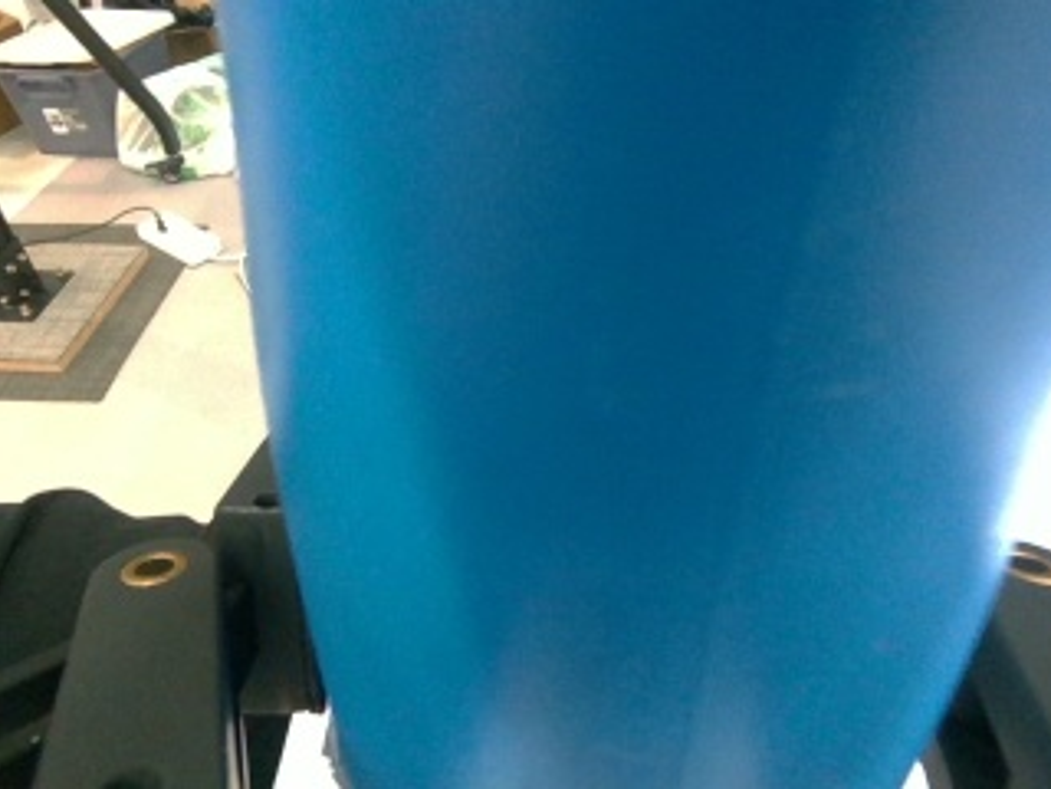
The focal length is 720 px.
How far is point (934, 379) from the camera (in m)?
0.042
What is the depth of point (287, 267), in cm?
4.7
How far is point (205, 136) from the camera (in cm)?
199.8
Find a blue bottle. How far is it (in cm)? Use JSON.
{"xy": [688, 251], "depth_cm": 3.8}
